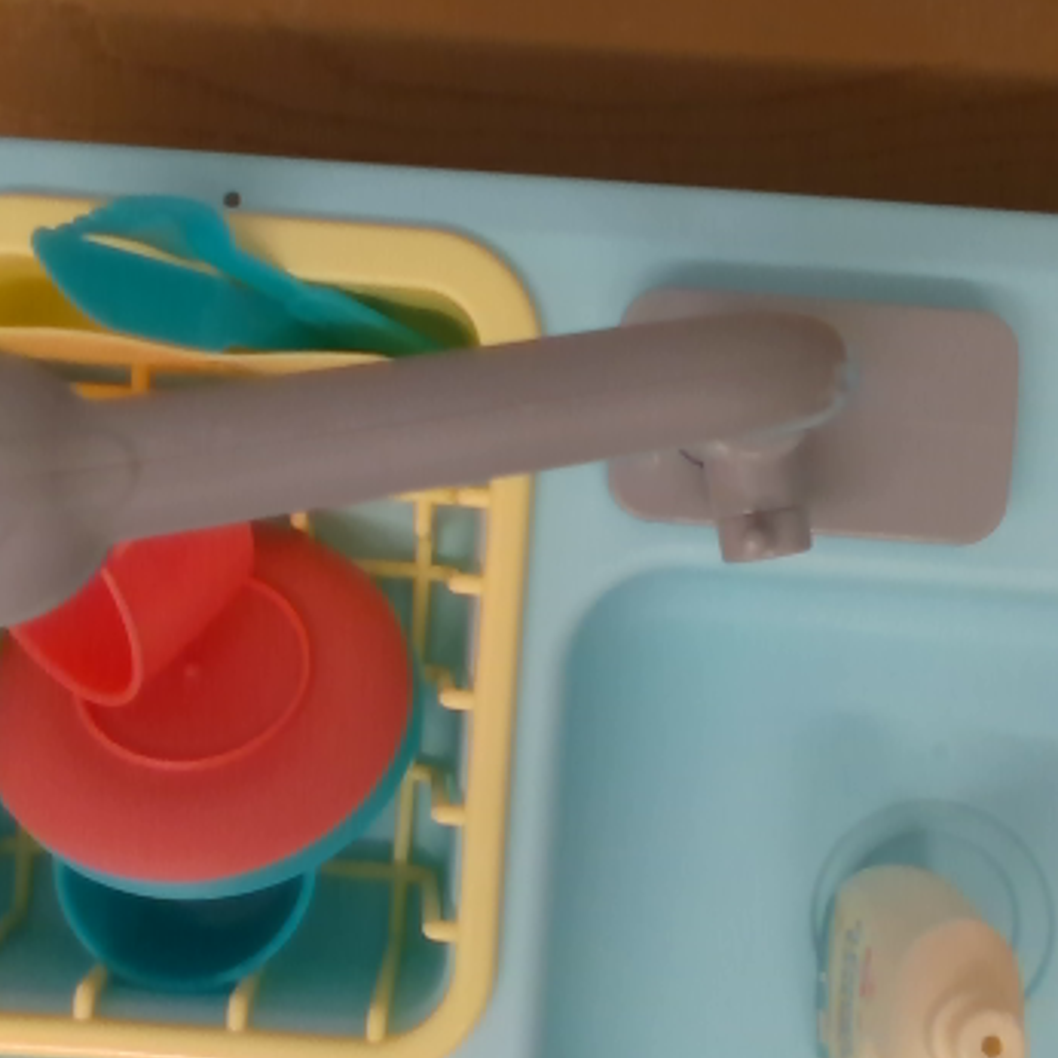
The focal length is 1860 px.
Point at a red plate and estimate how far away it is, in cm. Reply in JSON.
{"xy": [212, 784], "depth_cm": 40.7}
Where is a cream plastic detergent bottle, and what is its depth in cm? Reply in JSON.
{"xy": [918, 976], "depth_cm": 39.1}
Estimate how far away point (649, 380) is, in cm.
25.0
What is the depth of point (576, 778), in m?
0.467
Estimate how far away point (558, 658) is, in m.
0.408
